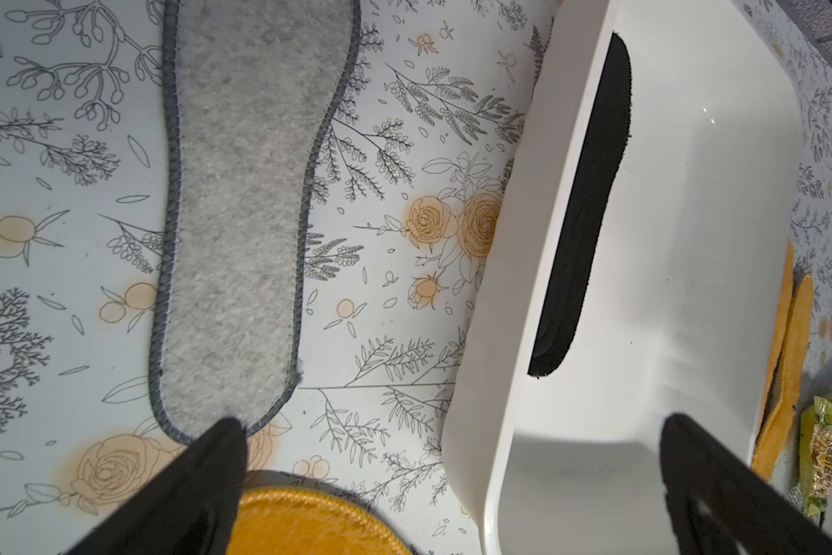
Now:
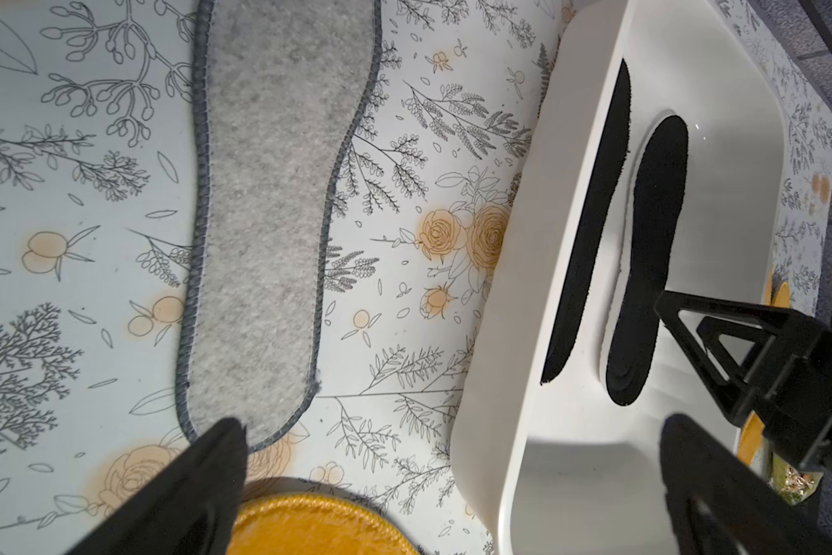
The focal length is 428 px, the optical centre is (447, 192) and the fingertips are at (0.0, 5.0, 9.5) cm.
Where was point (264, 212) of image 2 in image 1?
[239, 197]
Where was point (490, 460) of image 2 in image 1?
[476, 456]
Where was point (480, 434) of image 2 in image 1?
[468, 429]
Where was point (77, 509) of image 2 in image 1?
[49, 498]
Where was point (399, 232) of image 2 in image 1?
[384, 219]
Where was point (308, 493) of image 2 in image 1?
[291, 488]
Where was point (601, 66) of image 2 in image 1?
[590, 39]
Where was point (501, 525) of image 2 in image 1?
[487, 523]
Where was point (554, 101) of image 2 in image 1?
[545, 82]
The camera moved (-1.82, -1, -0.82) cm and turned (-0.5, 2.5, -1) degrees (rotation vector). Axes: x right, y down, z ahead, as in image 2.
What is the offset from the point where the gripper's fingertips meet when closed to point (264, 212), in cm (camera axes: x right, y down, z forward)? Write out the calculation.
Same point in image 1: (239, 197)
Lens distortion: small
Corrected for the turn = (239, 197) rotated by (0.5, -2.5, 1) degrees = (215, 189)
Disparity in x = 215 − 264 = -49 px
Pixels from centre = 215 − 447 = -232 px
Depth = (focal length × move right − pixels from centre × move ahead) ÷ disparity = (428 × (-1.82) − (-232) × (-0.82)) ÷ (-49) = (-778.96 − 190.24) ÷ (-49) = -969.2 ÷ (-49) = 19.8 cm
Right of the camera = (x − centre x) × depth ÷ focal length = (264 − 447) × 19.8 ÷ 428 = -8.5 cm
Down from the camera = (y − centre y) × depth ÷ focal length = (212 − 192) × 19.8 ÷ 428 = 0.9 cm
From the fingertips = (right, down, depth) − fingertips = (-8.5, 0.9, 19.8) − (0.0, 5.0, 9.5) = (-8.5, -4.1, 10.3) cm
Is that point where the fingertips would close? no
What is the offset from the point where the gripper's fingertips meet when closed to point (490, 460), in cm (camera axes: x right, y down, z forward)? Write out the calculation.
Same point in image 1: (476, 456)
Lens distortion: small
Corrected for the turn = (476, 456) rotated by (0.5, -2.5, 1) degrees = (453, 451)
Disparity in x = 453 − 490 = -37 px
Pixels from centre = 453 − 447 = 6 px
Depth = (focal length × move right − pixels from centre × move ahead) ÷ disparity = (428 × (-1.82) − 6 × (-0.82)) ÷ (-37) = (-778.96 − (-4.92)) ÷ (-37) = -774.04 ÷ (-37) = 20.9 cm
Right of the camera ≈ 2.1 cm
Down from the camera ≈ 12.3 cm
From the fingertips = (right, down, depth) − fingertips = (2.1, 12.3, 20.9) − (0.0, 5.0, 9.5) = (2.1, 7.3, 11.4) cm
Is that point where the fingertips would close? no
